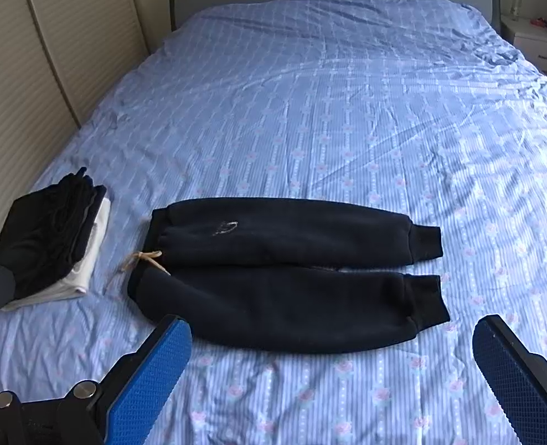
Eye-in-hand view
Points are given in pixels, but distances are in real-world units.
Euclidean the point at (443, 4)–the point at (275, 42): 85 cm
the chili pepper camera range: no chili pepper in view
